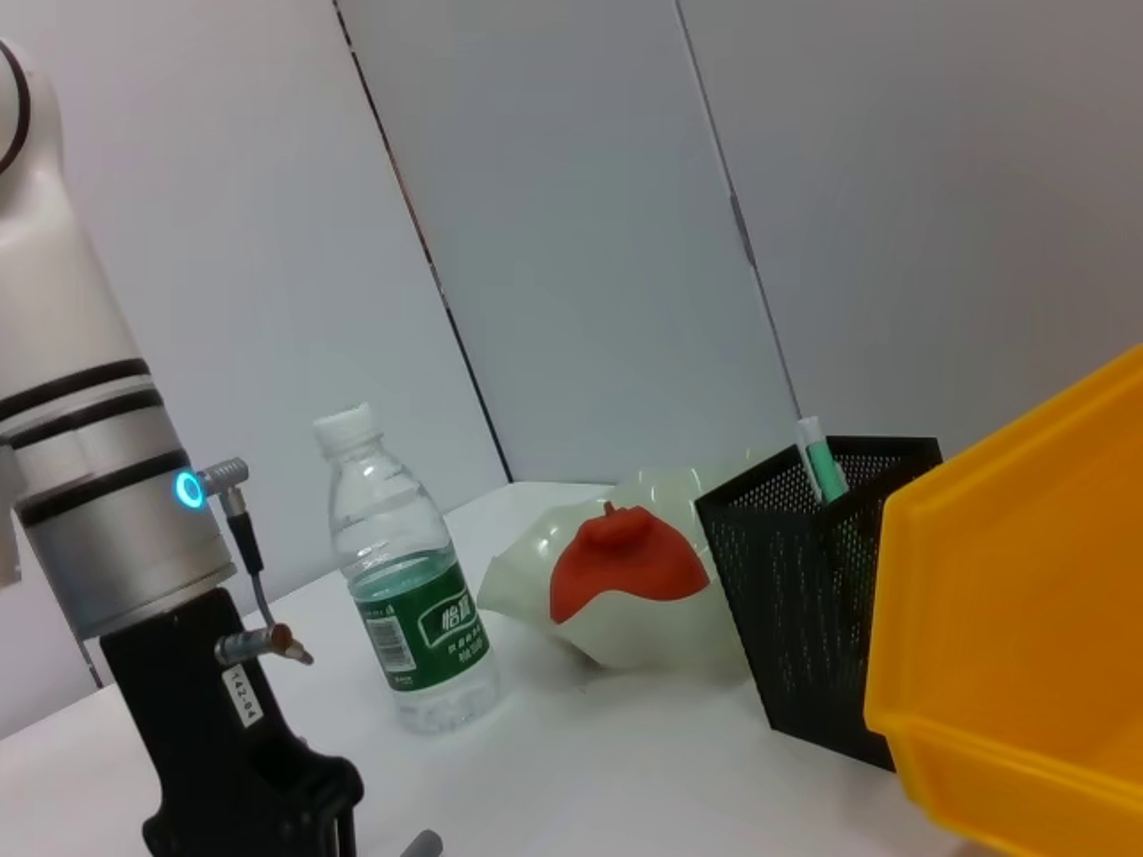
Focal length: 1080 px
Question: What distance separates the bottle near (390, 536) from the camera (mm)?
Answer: 562

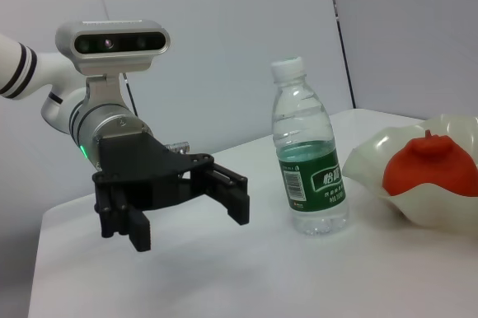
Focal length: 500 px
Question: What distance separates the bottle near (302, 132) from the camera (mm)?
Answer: 483

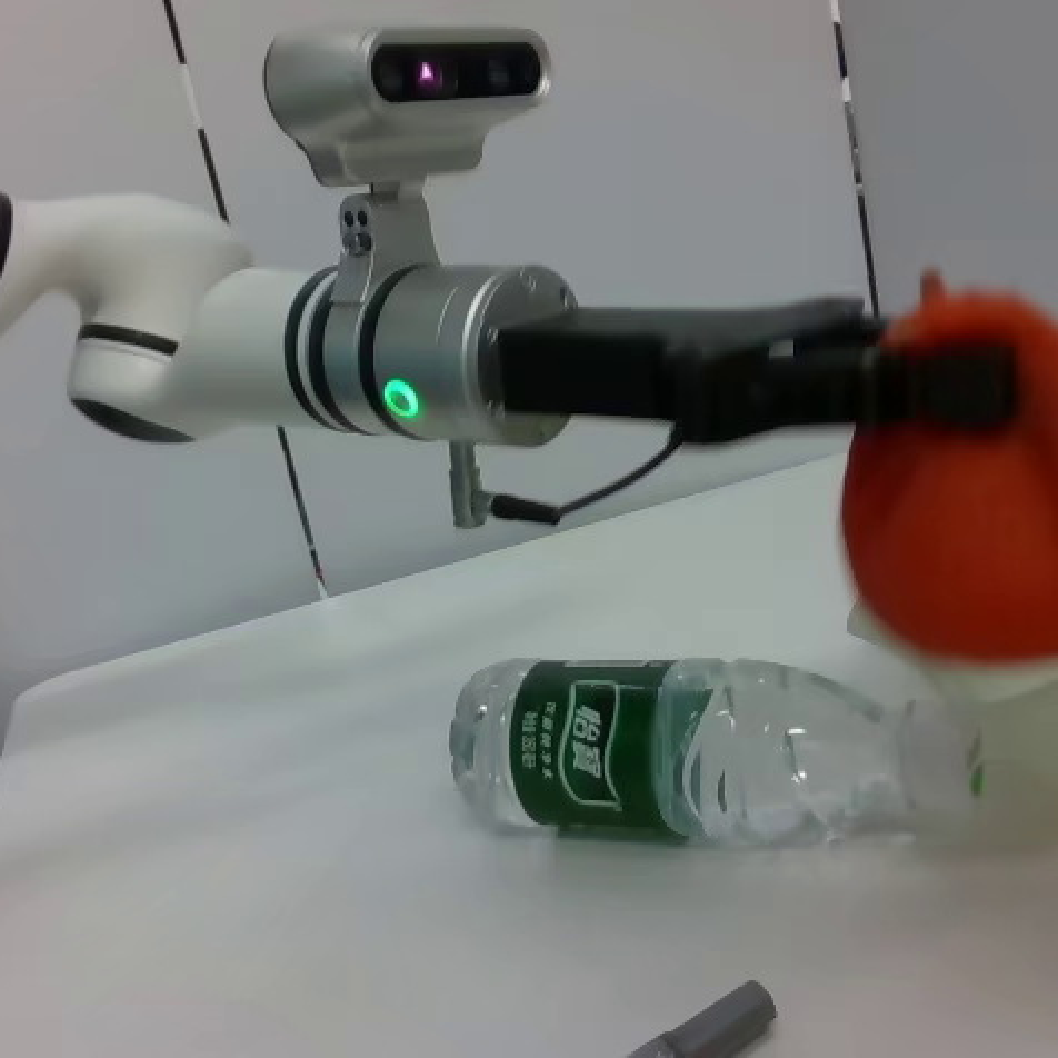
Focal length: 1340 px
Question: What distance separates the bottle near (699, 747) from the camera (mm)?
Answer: 440

